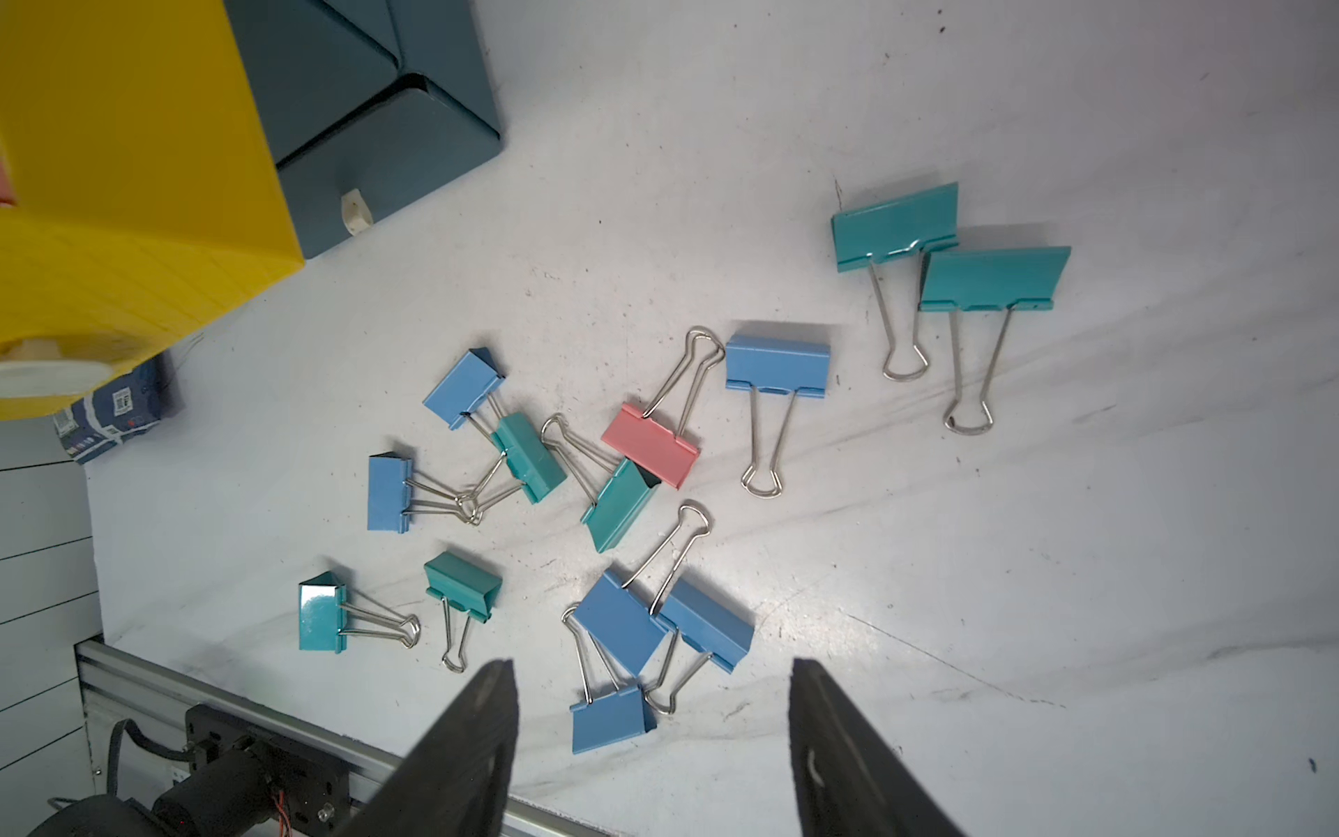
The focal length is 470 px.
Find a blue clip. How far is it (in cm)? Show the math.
Pixel: (471, 379)
Opposite edges: (440, 416), (492, 358)
Apparent size = sqrt((492 - 440)^2 + (416 - 358)^2) = 78 px
Physical size: about 5.3 cm
Depth = focal length * physical size / apparent size = 470 * 5.3 / 78 = 31.9 cm
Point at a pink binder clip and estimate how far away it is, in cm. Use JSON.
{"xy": [644, 440], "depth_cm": 26.3}
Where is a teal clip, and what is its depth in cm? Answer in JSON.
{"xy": [973, 280], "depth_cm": 20.7}
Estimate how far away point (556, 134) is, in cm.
27.6
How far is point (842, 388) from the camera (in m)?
0.24
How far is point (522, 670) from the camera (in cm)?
32.1
